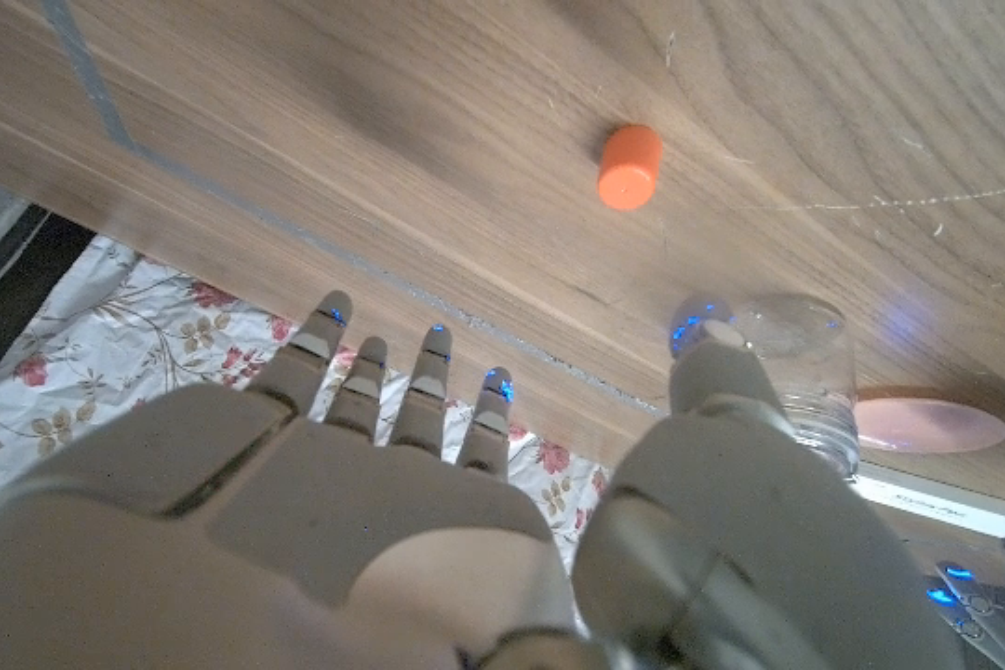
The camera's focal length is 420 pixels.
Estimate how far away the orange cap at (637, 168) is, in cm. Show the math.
True span ≈ 2.5 cm
Opposite edges: (601, 163), (658, 172)
Apparent span = √((658 - 601)² + (172 - 163)²) = 58 px
Distance = focal length · true span / apparent span = 420 · 2.5 / 58 = 18.1 cm
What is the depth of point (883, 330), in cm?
25.5
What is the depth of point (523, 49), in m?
0.180
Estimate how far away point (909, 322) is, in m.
0.245
